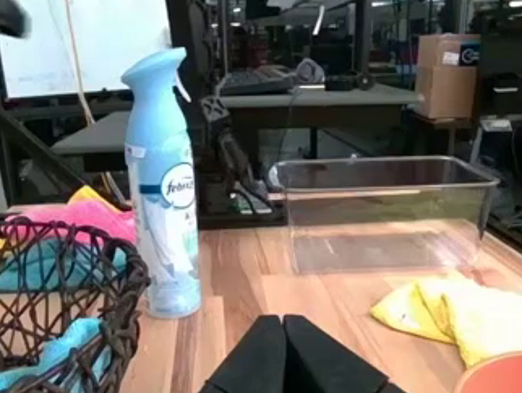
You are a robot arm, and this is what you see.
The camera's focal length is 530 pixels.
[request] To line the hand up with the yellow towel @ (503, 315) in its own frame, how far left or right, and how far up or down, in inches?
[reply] Move the gripper 8.8 in to the right and 6.3 in down.
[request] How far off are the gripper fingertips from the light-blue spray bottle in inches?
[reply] My estimate: 14.7 in.
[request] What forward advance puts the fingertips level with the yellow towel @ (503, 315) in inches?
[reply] The yellow towel: 12.4 in.
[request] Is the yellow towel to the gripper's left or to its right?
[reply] The answer is right.
